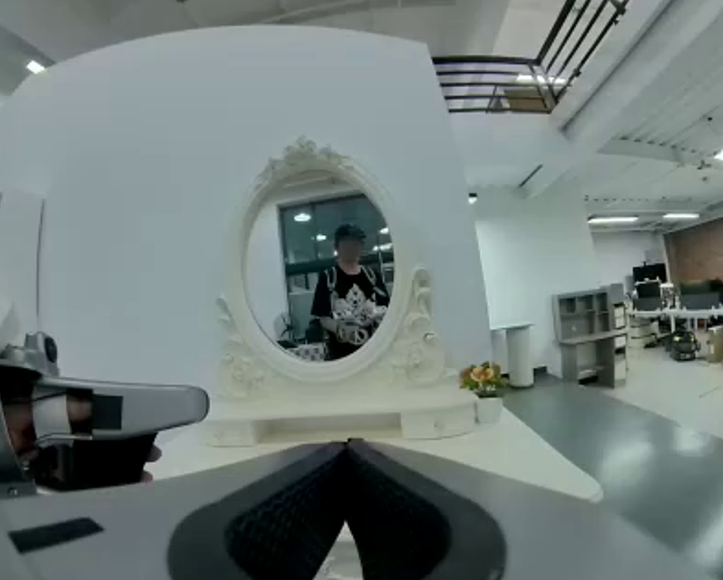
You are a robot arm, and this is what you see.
What's the distance to the surface at (173, 194) from the camera position? Roughly is fine.
=> The surface at (173, 194) lies at roughly 775 millimetres from the camera.
Please give distance of the surface at (532, 282) from the surface at (562, 185). Roughly is fine.
=> The surface at (532, 282) and the surface at (562, 185) are 1520 millimetres apart.
Hey, which is nearer the camera, the surface at (562, 185) or the surface at (260, 166)?
=> Comparing the surface at (562, 185) with the surface at (260, 166), the nearer to the camera is the surface at (260, 166).
Which has the larger depth value, the surface at (361, 232) or the surface at (532, 282)?
=> Ranking the surface at (361, 232) and the surface at (532, 282) by depth, the farther comes out as the surface at (532, 282).
